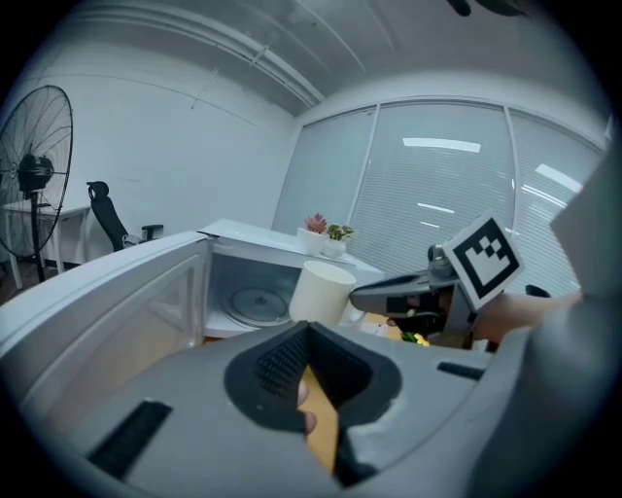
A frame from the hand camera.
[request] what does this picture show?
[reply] a fisheye view of a gripper in front of an open white microwave, with a second gripper holding a pale cup near it.
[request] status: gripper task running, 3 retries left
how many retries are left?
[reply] 3 retries
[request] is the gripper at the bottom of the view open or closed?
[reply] it looks partly open
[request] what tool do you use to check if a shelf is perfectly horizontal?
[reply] a spirit level
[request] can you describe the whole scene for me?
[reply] a white microwave stands with its door open, and two small potted plants sit on top of it. a gripper with a black and white marker holds a pale cup by the opening, while another gripper fills the foreground. behind them are a large fan, a black office chair and big windows or glass panels with blinds.
[request] In terms of distance to the camera, which is greater: the cup at [321, 293] or point [403, 258]?
[reply] Point [403, 258].
